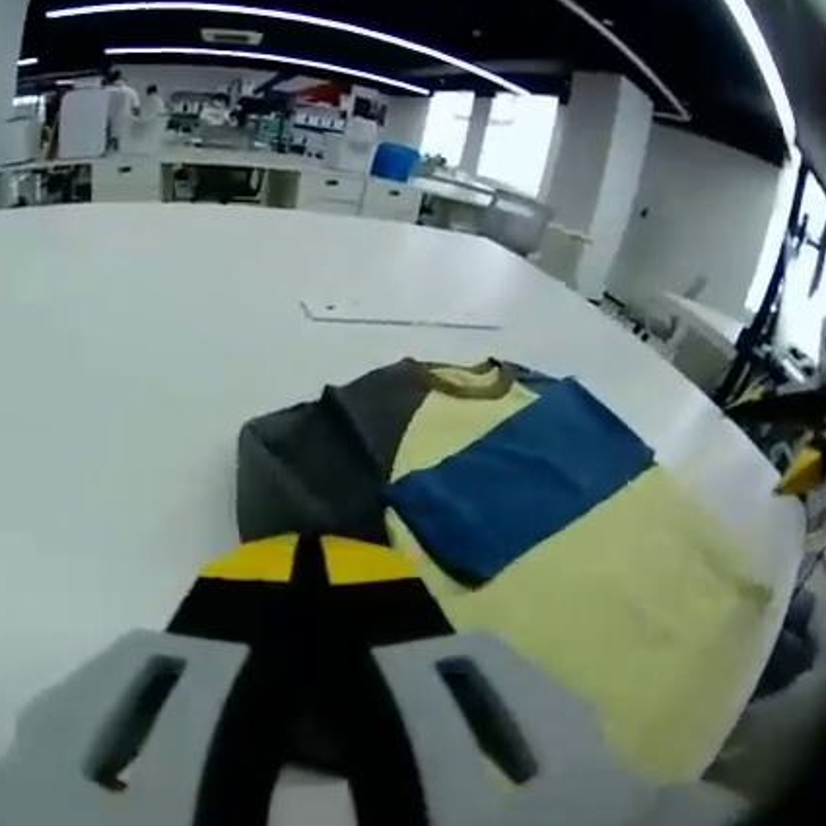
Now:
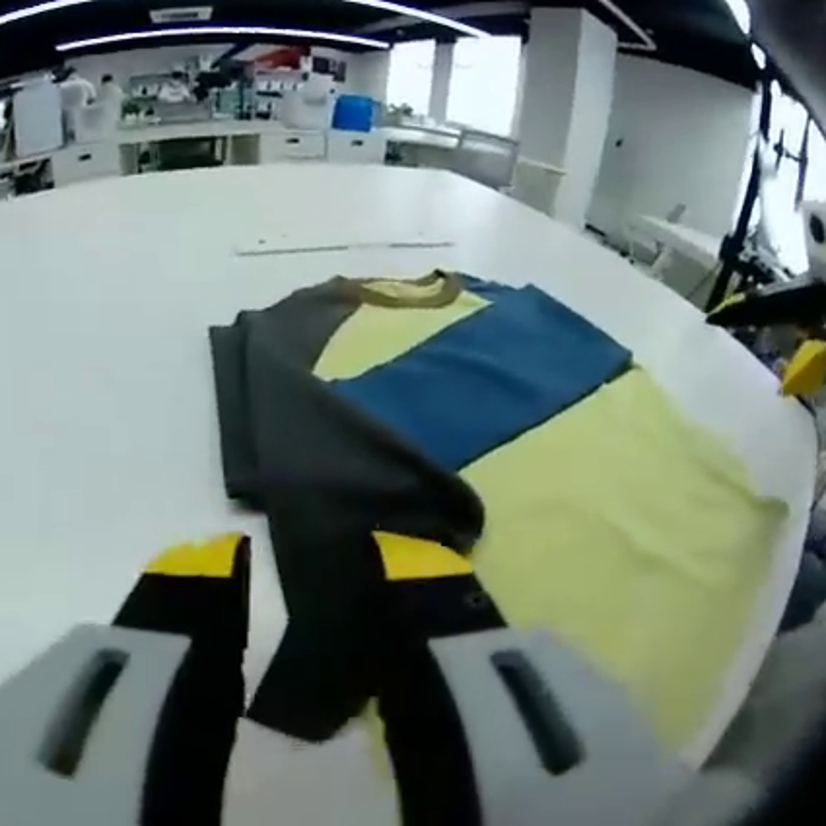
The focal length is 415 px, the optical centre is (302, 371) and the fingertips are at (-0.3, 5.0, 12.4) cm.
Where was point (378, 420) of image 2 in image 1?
[445, 510]
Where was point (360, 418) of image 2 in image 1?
[429, 507]
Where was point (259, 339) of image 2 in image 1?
[346, 419]
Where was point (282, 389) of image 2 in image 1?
[366, 474]
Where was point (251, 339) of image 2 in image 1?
[339, 419]
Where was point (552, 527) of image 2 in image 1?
[581, 606]
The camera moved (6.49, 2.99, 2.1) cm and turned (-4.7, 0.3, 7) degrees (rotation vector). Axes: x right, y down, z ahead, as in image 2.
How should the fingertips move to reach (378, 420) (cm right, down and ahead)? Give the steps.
Same point in image 1: (445, 510)
Lens distortion: too large to triangulate
Estimated depth ≈ 22.1 cm
Right of the camera = (x − centre x) × depth ÷ focal length = (378 − 302) × 22.1 ÷ 415 = 4.0 cm
Down from the camera = (y − centre y) × depth ÷ focal length = (420 − 371) × 22.1 ÷ 415 = 2.6 cm
From the fingertips = (right, down, depth) − fingertips = (4.0, 2.6, 22.1) − (-0.3, 5.0, 12.4) = (4.3, -2.4, 9.7) cm
If I closed now, would that point be between the fingertips? no
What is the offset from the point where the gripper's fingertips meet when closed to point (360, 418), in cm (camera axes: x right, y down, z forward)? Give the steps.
Same point in image 1: (429, 507)
Lens distortion: too large to triangulate
Estimated depth ≈ 22.1 cm
Right of the camera = (x − centre x) × depth ÷ focal length = (360 − 302) × 22.1 ÷ 415 = 3.1 cm
Down from the camera = (y − centre y) × depth ÷ focal length = (418 − 371) × 22.1 ÷ 415 = 2.5 cm
From the fingertips = (right, down, depth) − fingertips = (3.1, 2.5, 22.1) − (-0.3, 5.0, 12.4) = (3.4, -2.5, 9.7) cm
If I closed now, would that point be between the fingertips? no
